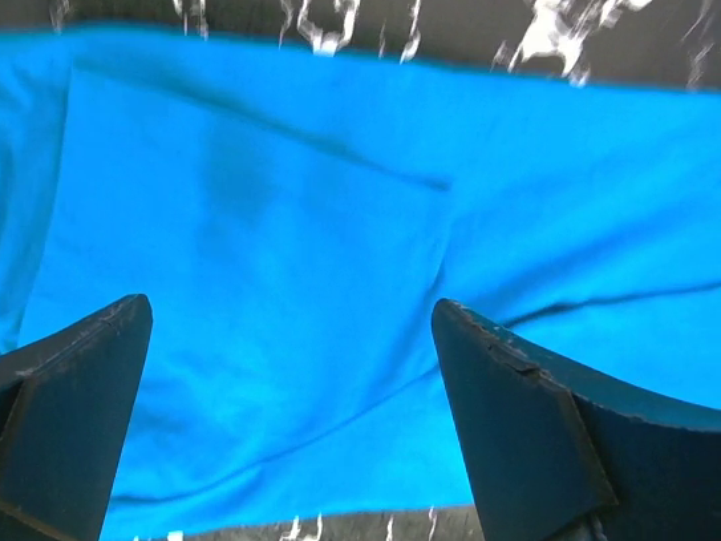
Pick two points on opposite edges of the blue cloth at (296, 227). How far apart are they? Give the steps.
True size ≈ 20.9 cm
Opposite edges: (296, 48), (296, 513)
Size in pixels = 513 − 48 = 465 px
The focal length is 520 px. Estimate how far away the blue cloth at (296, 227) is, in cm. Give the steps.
Depth = focal length × true size ÷ size in pixels = 520 × 20.9 ÷ 465 = 23.4 cm
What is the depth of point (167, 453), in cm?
23.1
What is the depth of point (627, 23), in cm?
23.3
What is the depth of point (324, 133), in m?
0.219
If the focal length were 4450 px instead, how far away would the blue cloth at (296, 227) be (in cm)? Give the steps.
Depth = focal length × true size ÷ size in pixels = 4450 × 20.9 ÷ 465 = 200.0 cm
